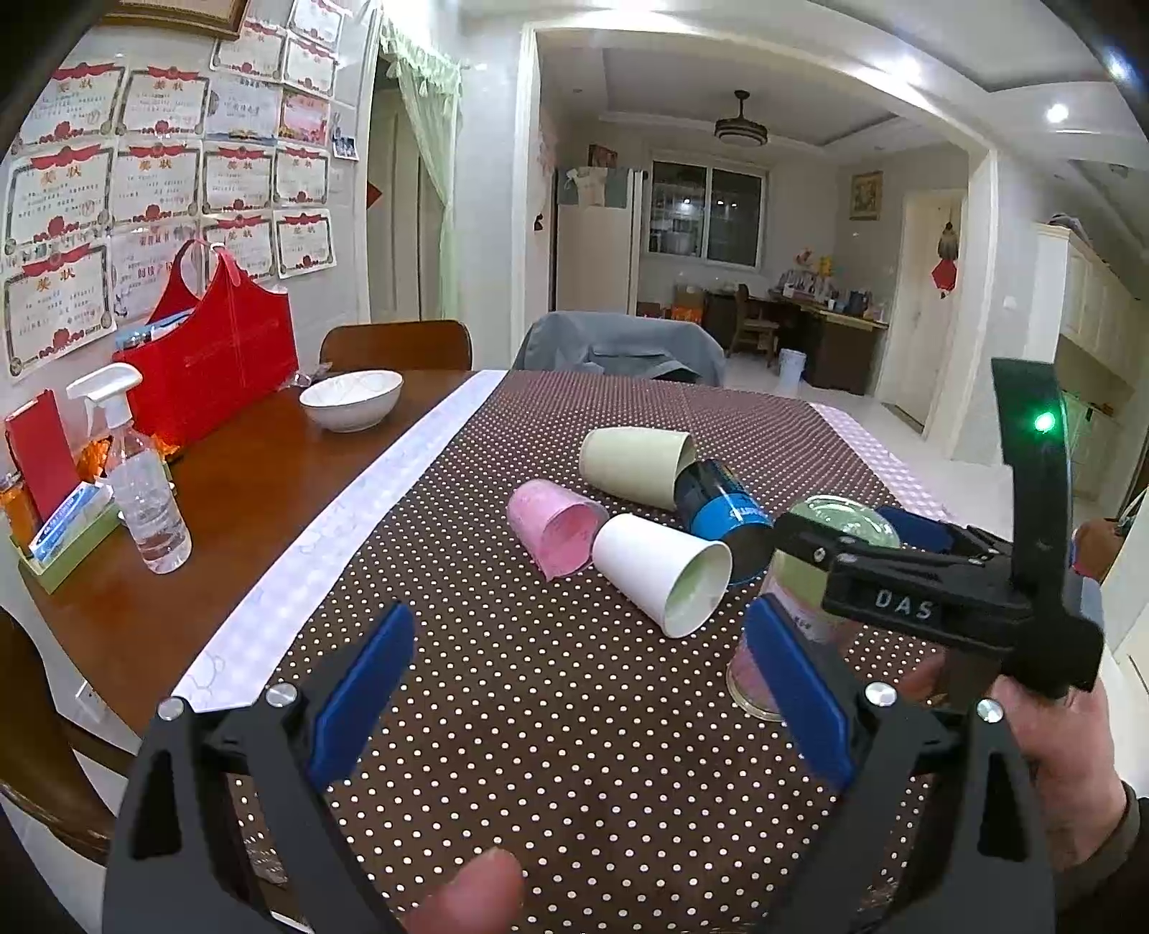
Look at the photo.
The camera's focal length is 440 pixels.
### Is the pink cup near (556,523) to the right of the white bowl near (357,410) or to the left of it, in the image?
Right

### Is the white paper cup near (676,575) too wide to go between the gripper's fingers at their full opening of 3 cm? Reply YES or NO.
YES

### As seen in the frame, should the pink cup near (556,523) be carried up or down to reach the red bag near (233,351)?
Up

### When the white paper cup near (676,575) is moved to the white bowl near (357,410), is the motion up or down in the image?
Up

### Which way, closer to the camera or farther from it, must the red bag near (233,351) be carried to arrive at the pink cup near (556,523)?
Closer

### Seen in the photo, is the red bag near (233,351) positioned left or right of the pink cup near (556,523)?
Left

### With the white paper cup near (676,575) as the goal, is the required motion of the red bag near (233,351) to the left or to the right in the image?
Right

